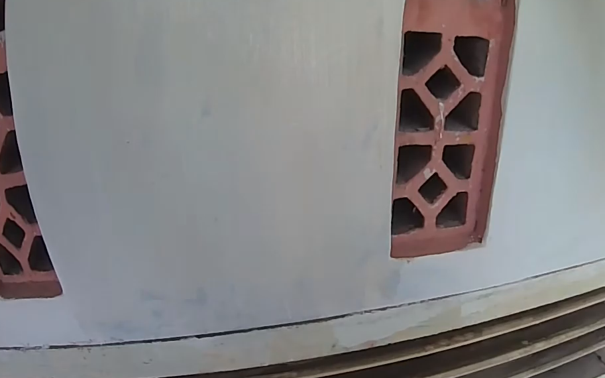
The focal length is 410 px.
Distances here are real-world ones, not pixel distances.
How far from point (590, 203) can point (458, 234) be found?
17.5cm

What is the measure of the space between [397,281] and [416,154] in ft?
0.425

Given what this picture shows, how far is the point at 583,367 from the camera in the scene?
24.20 inches

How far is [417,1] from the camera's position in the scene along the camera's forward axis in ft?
1.039

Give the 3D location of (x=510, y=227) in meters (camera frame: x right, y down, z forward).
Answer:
(0.218, 0.040, 0.390)

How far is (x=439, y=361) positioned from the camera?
52.7cm

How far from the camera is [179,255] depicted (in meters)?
0.350

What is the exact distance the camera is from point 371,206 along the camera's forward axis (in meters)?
0.357

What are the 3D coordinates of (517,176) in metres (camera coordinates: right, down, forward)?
(0.212, -0.015, 0.366)

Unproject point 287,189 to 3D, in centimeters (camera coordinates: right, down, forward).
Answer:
(-1.3, 0.1, 33.5)

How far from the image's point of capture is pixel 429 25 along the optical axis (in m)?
0.324

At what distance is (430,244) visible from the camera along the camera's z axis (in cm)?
40.4

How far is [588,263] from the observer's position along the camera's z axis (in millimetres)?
436

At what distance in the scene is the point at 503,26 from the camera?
0.324m
